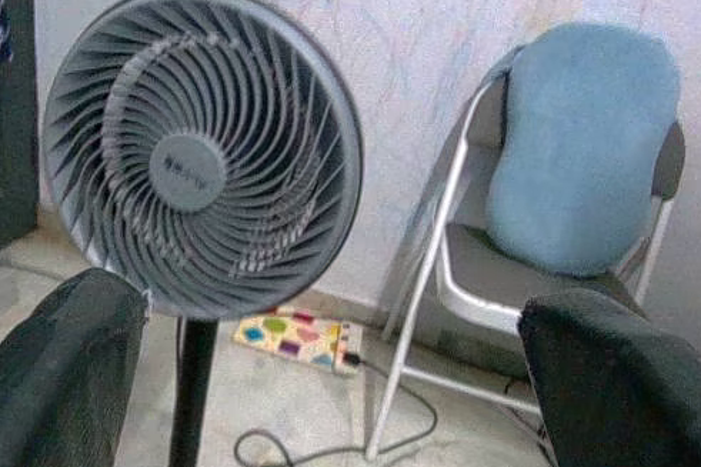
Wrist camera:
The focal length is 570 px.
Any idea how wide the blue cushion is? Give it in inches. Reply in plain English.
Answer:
Somewhere near 9.8 inches.
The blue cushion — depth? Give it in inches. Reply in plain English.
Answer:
Approximately 38.7 inches.
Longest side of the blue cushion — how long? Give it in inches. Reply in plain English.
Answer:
It's 17.2 inches long.
